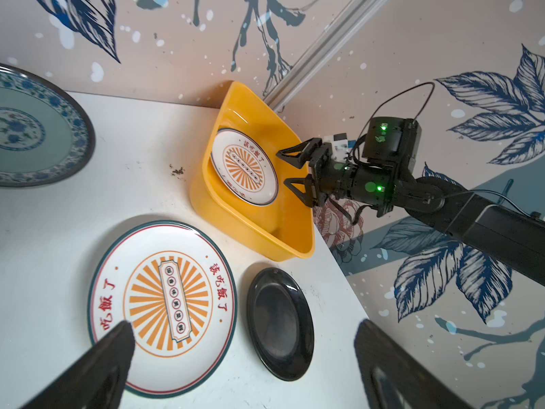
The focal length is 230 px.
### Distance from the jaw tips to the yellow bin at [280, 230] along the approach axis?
~33.9 centimeters.

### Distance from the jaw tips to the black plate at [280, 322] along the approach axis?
~18.7 centimeters.

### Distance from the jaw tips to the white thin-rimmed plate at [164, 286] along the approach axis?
~14.9 centimeters.

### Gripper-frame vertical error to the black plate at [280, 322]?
Down by 24.6 centimeters.

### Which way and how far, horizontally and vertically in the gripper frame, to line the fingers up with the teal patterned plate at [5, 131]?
Left by 25.2 centimeters, up by 3.9 centimeters.

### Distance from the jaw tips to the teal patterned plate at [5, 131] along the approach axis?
~19.1 centimeters.

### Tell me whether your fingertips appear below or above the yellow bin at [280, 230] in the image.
Below.

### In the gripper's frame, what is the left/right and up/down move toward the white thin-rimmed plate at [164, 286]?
Left by 9.5 centimeters, down by 12.9 centimeters.

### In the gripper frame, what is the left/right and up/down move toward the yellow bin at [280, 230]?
Right by 8.1 centimeters, down by 18.2 centimeters.

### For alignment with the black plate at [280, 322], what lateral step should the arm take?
Right by 6.2 centimeters.

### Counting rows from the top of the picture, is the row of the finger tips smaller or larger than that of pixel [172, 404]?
Smaller.

